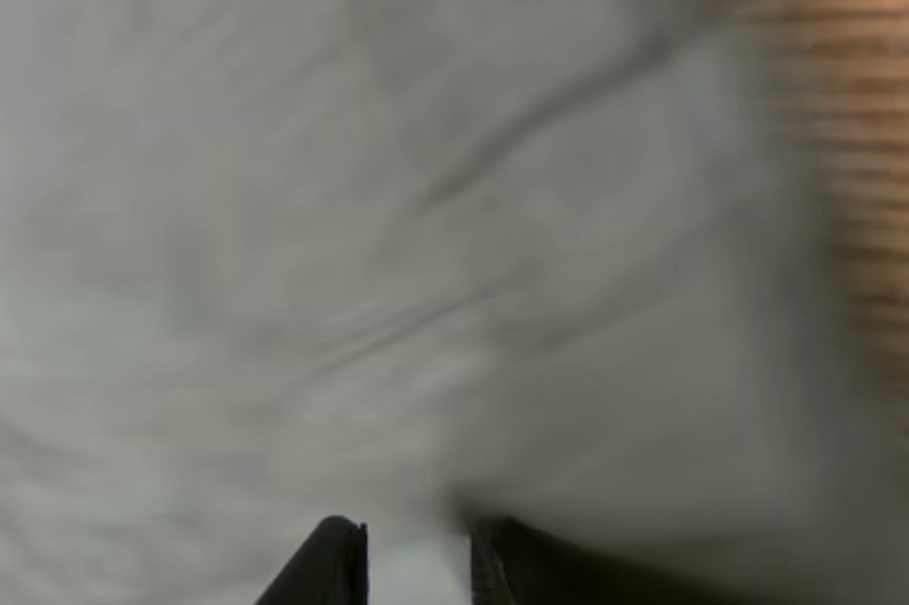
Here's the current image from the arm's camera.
how far do the fingers have to go forward to get to the grey cloth at (235, 209)
No need to be exact.
2 in or so.
Within 0.64 in, is the end effector aimed at the grey cloth at (235, 209)? (yes/no)
No.
